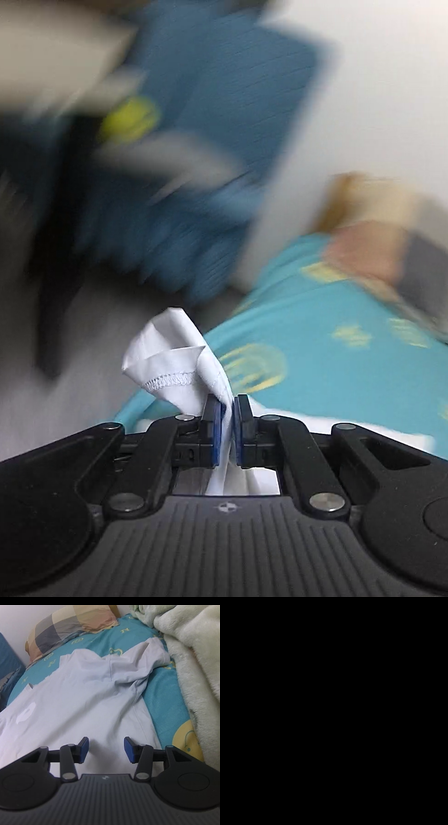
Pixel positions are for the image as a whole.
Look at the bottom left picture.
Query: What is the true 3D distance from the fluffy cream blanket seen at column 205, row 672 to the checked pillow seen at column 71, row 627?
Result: approx. 76.7 cm
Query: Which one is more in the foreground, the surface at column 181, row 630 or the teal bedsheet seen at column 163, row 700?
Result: the surface at column 181, row 630
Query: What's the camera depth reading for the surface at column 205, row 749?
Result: approx. 9.5 cm
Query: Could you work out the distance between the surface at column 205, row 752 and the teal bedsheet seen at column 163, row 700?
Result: approx. 11.8 cm
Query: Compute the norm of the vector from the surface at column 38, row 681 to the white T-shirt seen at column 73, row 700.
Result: approx. 28.0 cm
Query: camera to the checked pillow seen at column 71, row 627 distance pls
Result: approx. 59.2 cm
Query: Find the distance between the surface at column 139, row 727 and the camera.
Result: approx. 16.7 cm
